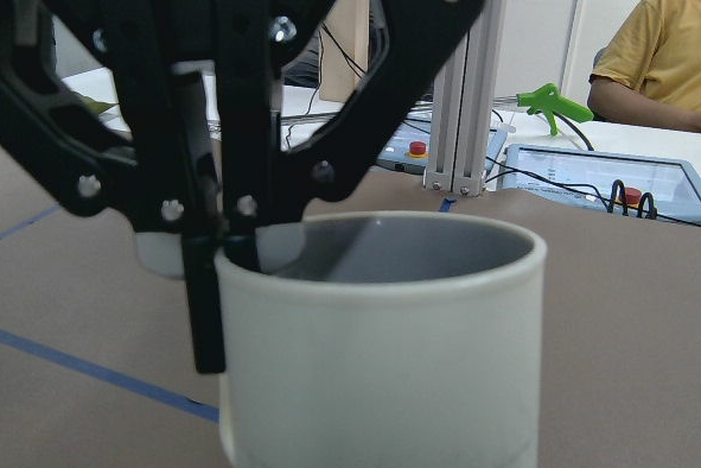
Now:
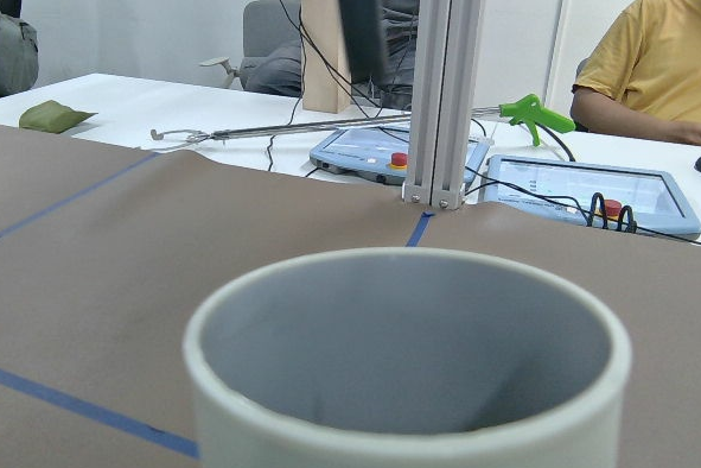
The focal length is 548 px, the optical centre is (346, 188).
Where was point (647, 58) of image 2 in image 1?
[666, 48]
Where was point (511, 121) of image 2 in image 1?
[529, 111]
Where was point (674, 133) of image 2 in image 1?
[693, 123]
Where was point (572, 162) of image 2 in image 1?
[590, 151]
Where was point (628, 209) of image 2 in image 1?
[648, 197]
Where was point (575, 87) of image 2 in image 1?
[593, 76]
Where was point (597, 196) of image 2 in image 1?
[617, 184]
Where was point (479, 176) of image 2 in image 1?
[497, 164]
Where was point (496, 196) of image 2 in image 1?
[515, 184]
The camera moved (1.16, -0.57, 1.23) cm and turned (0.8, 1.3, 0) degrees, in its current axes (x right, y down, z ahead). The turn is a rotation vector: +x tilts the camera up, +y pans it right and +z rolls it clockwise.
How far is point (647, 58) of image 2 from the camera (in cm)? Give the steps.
Same point in image 1: (666, 48)
Lens distortion: small
Without the rotation = (666, 48) rotated by (-0.8, -1.3, 0) degrees = (648, 58)
Shift in x = 648 − 647 = 1 px, too small to triangulate
Depth by eye ≈ 138.1 cm
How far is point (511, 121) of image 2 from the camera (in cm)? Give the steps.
Same point in image 1: (529, 111)
Lens distortion: small
Without the rotation = (529, 111) rotated by (-0.8, -1.3, 0) degrees = (515, 119)
Shift in x = 515 − 511 = 4 px, too small to triangulate
Depth by eye ≈ 109.8 cm
